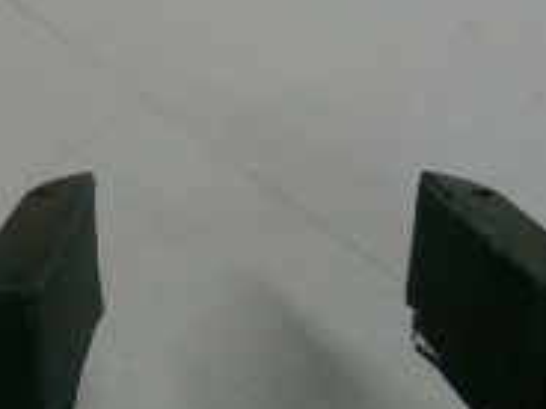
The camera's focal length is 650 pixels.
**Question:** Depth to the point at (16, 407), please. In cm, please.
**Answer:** Around 6.9 cm

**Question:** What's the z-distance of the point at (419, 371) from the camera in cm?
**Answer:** Around 13.2 cm

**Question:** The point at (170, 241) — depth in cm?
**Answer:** Around 14.1 cm

